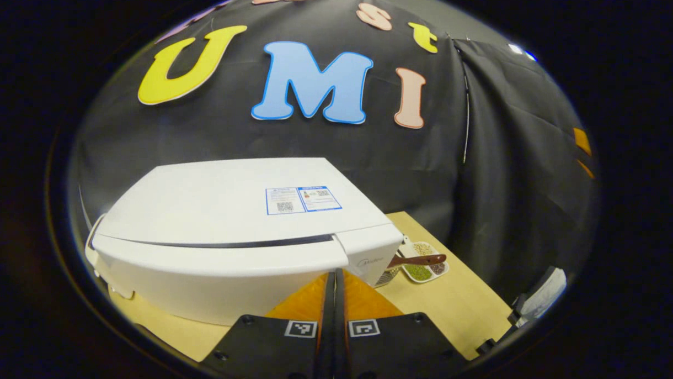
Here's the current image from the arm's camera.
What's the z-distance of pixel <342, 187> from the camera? I'd say 265 mm.
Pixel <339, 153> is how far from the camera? I'd say 555 mm.
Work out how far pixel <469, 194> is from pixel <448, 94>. Straight line: 574 mm.
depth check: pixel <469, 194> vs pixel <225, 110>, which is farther I think pixel <469, 194>.
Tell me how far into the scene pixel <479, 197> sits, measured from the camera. Looks like 648 mm.
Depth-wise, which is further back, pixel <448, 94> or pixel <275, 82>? Pixel <448, 94> is deeper.
